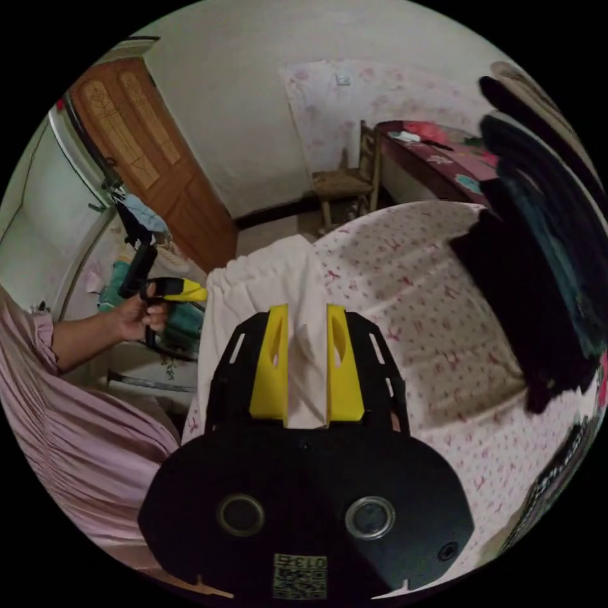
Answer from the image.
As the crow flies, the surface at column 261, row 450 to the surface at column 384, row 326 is 0.262 metres.
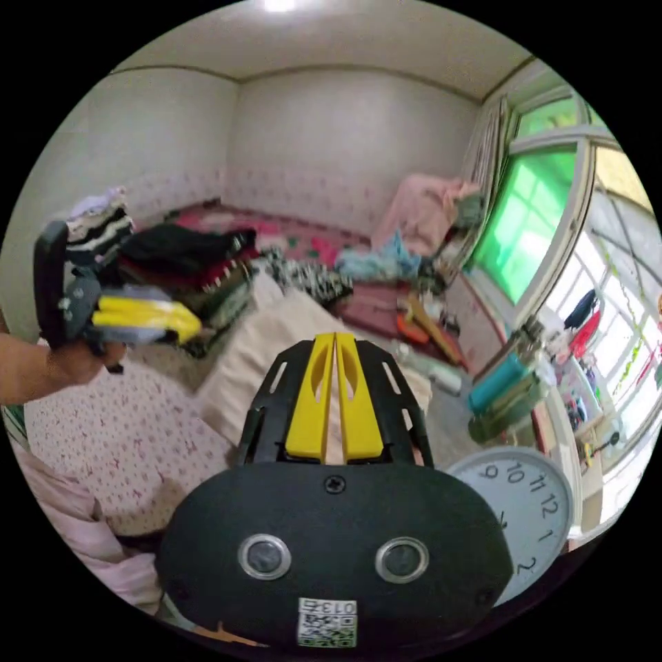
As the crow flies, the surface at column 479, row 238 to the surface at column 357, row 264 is 0.976 metres.
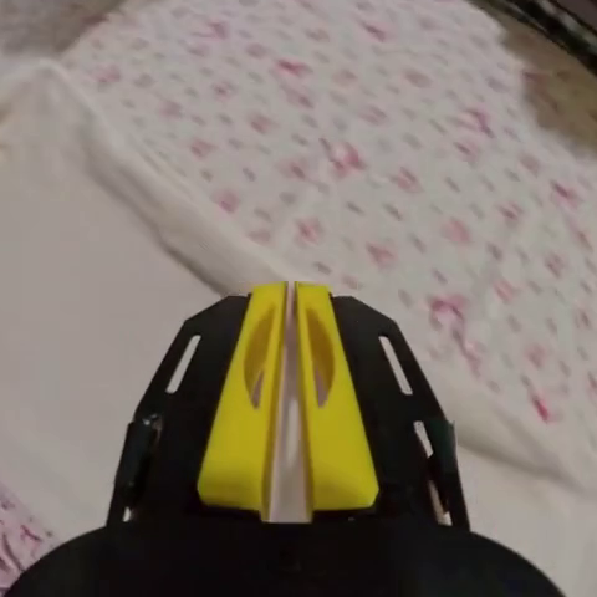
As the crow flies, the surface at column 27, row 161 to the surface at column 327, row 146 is 0.277 metres.
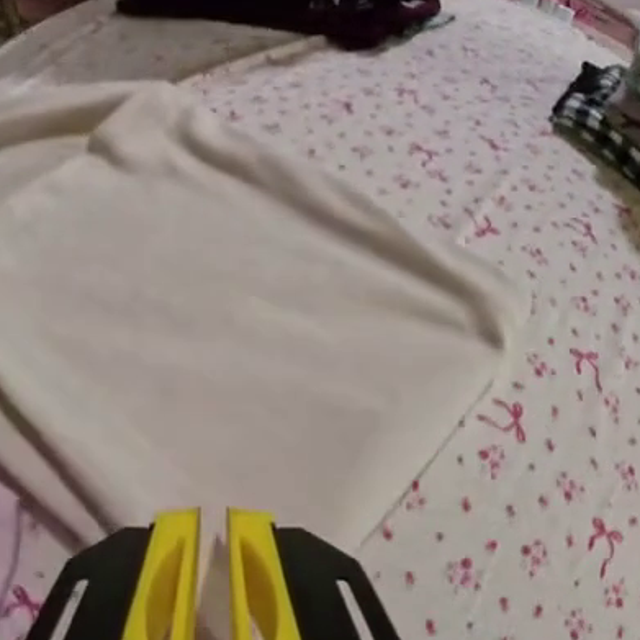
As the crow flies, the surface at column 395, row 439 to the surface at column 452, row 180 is 0.255 metres.
